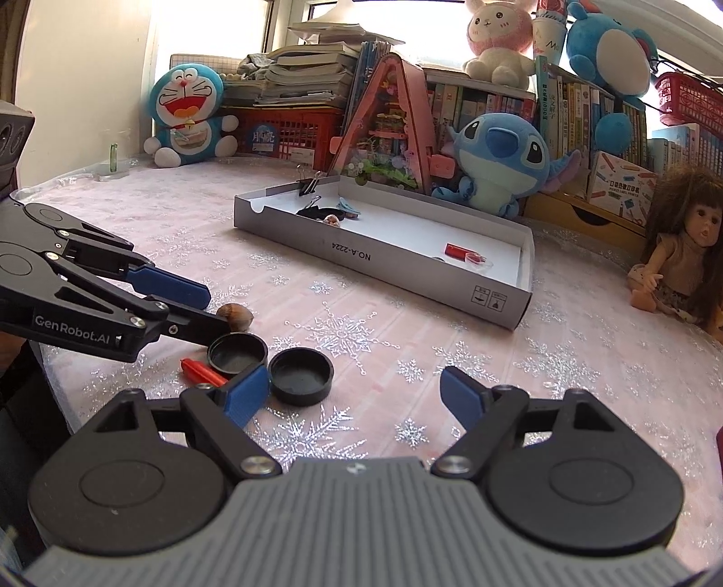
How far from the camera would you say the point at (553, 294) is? Looks like 31.5 cm.
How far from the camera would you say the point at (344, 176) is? Looks like 54.4 cm.
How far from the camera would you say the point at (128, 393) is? Looks like 7.7 cm.
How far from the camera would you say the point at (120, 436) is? Looks like 5.6 cm.
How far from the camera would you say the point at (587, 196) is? Looks like 45.4 cm.
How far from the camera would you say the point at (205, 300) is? Looks like 19.9 cm.
